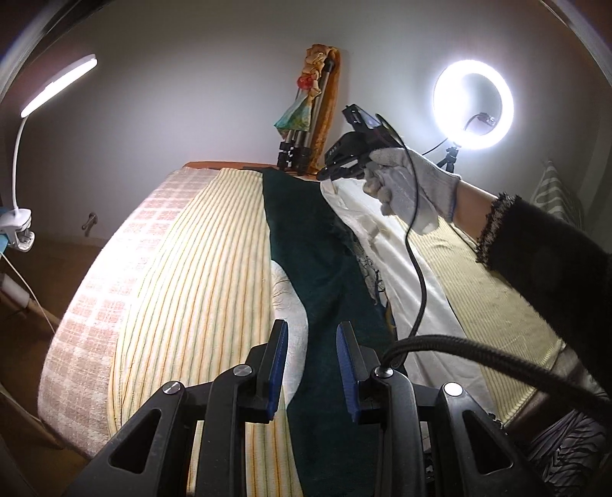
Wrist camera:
* **3D dist the white garment @ (405, 275) to the striped cloth-covered table @ (199, 267):** 27 centimeters
* **depth to the white garment @ (405, 275):** 32 centimeters
* **true distance the surface at (329, 162) to the dark green garment @ (306, 244):** 15 centimeters
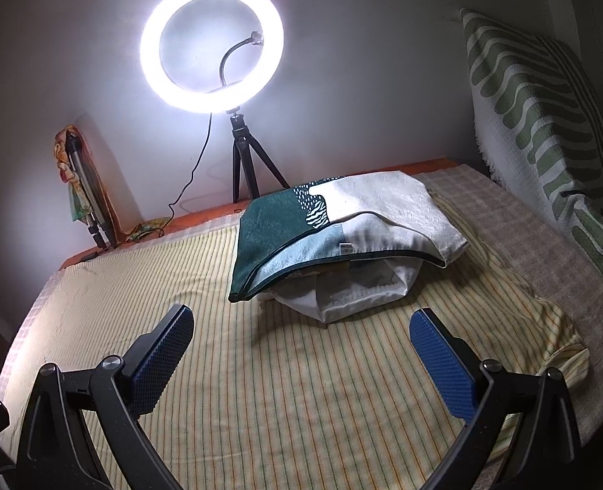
* **3D dist the yellow striped sheet @ (298, 411) to the tripod @ (242, 146):** 43 centimeters
* **depth to the tripod @ (242, 146):** 45 centimeters
* **true distance the surface at (346, 439) to the surface at (99, 350):** 35 centimeters
